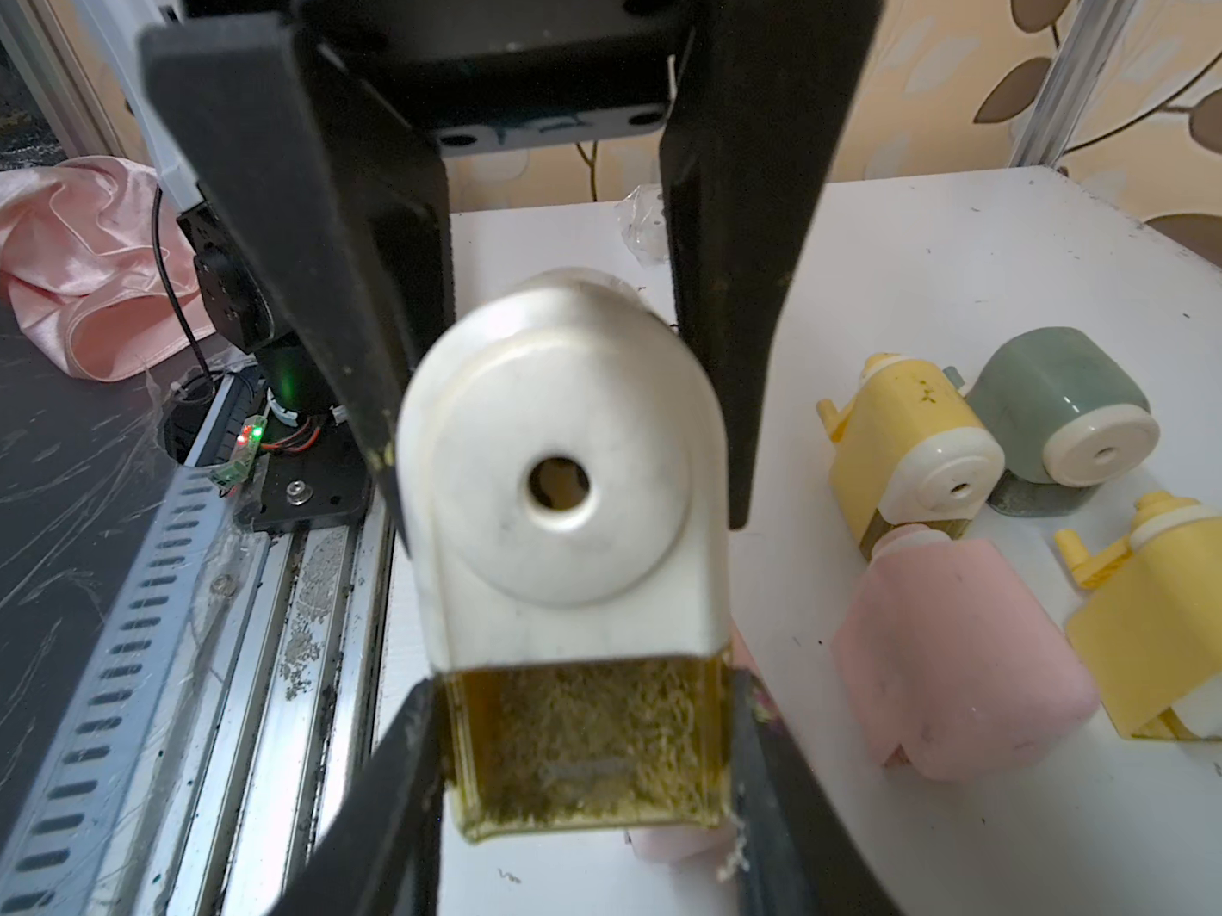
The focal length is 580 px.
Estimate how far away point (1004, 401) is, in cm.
31.4
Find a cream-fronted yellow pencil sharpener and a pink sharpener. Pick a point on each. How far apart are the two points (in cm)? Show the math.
Cream-fronted yellow pencil sharpener: pixel (1217, 647), depth: about 21.3 cm
Pink sharpener: pixel (970, 683), depth: about 19.6 cm
Offset across the image: about 10.3 cm
Depth offset = 21.3 - 19.6 = 1.7 cm
Distance = sqrt(offset across the image^2 + depth offset^2) = sqrt(10.3^2 + 1.7^2) = 10.4 cm
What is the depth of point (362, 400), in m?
0.092
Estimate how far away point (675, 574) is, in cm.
8.2
